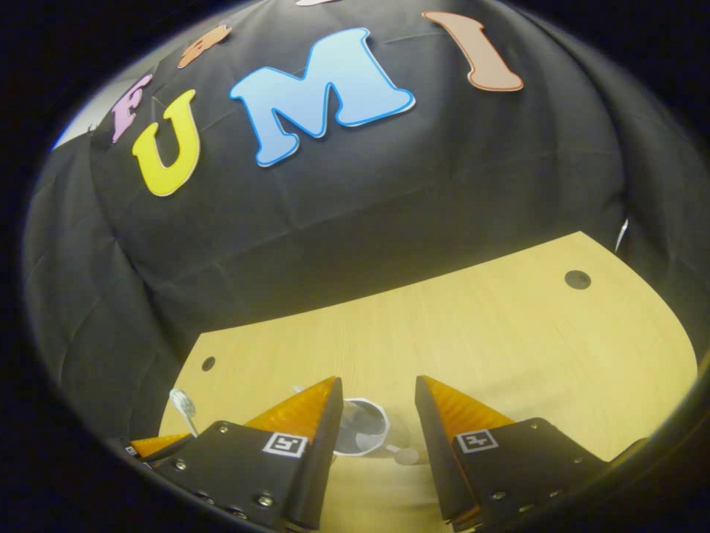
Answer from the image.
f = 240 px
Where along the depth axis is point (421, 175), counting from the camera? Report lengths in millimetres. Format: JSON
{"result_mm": 408}
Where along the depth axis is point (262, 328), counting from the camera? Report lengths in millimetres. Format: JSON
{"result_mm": 516}
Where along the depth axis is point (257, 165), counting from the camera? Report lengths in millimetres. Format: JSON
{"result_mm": 437}
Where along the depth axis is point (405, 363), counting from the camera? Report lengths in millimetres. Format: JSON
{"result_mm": 313}
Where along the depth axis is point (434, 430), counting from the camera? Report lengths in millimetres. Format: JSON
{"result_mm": 82}
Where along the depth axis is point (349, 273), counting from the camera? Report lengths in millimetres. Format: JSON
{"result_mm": 533}
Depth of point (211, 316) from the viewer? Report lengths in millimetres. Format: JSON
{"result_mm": 721}
